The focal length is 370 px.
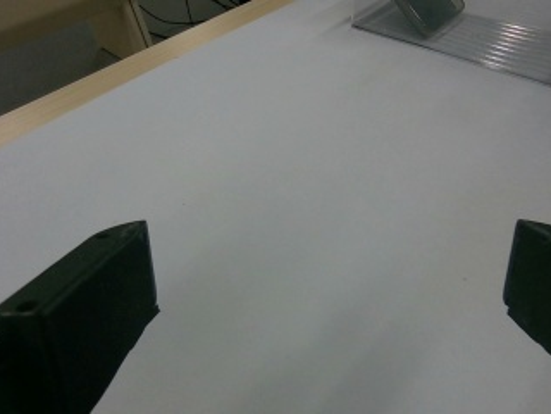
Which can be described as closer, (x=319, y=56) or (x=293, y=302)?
(x=293, y=302)

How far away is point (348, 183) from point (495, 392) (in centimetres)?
14.6

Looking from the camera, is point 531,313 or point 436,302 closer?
point 531,313

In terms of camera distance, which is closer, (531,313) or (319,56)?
(531,313)

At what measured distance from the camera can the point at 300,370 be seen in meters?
0.18

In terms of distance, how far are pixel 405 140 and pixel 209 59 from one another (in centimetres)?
23.2

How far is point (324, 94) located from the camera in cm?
33.5

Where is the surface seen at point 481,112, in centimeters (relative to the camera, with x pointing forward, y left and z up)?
(29.5, -16.9, 7.7)

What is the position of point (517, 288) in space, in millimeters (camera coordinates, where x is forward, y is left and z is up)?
(88, -59, -20)

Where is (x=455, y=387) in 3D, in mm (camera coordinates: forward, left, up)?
(163, -82, -82)

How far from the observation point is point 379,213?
236mm

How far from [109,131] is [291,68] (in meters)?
0.18

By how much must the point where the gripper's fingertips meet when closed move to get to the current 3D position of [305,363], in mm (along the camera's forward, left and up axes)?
(67, 3, -69)

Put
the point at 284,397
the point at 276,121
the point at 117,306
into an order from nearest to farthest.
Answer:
the point at 117,306
the point at 284,397
the point at 276,121

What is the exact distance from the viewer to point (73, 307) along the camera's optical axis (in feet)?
0.21

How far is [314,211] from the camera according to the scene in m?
0.24

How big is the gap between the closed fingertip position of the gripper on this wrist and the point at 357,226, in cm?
12.4

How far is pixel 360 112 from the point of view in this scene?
1.015 feet

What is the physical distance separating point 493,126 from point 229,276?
231 mm

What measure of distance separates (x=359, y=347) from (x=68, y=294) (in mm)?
150

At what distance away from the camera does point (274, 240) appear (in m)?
0.23

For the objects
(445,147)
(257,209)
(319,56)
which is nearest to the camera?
(257,209)

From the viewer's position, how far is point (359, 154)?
0.28 m

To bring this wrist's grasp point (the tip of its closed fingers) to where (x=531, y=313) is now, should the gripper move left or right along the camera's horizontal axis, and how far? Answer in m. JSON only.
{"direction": "right", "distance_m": 0.043}

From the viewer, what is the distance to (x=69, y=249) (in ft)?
0.80

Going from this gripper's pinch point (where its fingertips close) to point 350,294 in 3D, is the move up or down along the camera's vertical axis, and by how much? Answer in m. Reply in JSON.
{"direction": "down", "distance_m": 0.041}

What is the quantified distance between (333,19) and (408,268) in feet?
1.14
